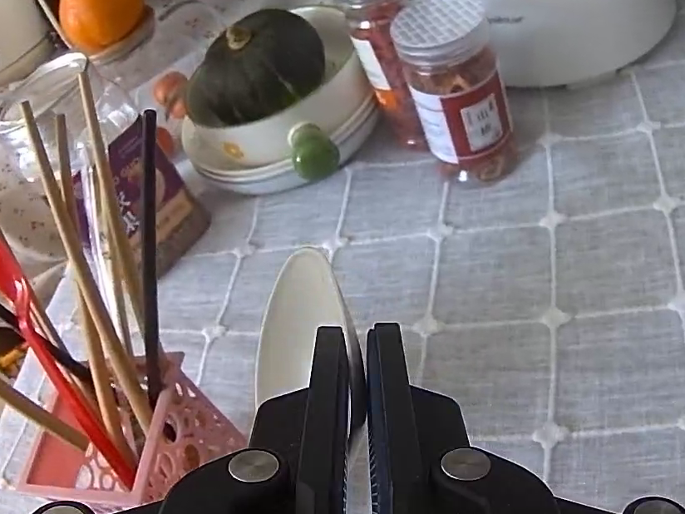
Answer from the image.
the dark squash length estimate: 11.7 centimetres
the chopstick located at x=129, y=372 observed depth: 23.7 centimetres
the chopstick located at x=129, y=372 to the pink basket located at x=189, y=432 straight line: 4.1 centimetres
